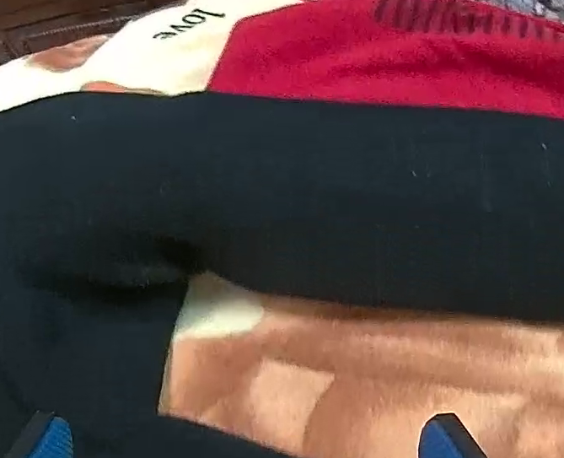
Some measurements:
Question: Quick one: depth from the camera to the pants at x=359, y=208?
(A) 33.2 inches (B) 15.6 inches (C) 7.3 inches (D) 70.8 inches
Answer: (C) 7.3 inches

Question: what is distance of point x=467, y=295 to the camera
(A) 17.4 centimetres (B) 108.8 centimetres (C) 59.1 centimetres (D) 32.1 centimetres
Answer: (A) 17.4 centimetres

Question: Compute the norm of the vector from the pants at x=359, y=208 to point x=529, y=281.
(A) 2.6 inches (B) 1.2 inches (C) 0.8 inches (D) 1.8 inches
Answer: (A) 2.6 inches

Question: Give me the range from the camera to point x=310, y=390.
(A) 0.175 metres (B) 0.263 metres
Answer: (A) 0.175 metres

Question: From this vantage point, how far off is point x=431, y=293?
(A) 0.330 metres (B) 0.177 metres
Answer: (B) 0.177 metres

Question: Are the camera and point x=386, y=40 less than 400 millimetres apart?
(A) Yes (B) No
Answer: (A) Yes

